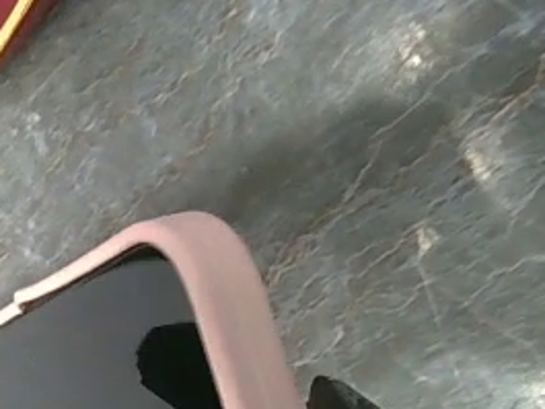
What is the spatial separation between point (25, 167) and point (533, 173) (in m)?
0.116

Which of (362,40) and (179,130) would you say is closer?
(362,40)

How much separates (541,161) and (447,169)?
0.016 metres

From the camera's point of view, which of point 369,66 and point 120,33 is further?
point 120,33

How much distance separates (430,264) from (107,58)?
0.081 meters

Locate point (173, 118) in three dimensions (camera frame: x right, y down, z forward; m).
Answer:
(-0.021, -0.018, 0.174)

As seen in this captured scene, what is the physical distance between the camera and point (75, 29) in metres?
0.178

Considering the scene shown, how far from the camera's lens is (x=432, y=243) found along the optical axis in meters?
0.158

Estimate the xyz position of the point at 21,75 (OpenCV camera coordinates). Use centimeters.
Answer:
(-5.9, -3.1, 18.8)

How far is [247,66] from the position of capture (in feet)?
0.538

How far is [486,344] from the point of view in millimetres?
159

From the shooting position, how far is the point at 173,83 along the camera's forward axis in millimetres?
172

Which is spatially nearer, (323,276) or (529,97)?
(529,97)

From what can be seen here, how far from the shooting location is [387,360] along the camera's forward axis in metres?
0.169

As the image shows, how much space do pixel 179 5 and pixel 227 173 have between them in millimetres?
35

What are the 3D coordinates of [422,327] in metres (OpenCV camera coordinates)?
(0.029, 0.025, 0.164)

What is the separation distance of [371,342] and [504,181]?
0.140 ft

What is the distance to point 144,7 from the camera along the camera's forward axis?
6.68 inches

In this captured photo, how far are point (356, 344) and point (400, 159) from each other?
0.133ft

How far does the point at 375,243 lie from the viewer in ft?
0.536

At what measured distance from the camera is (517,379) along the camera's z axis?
0.521 feet
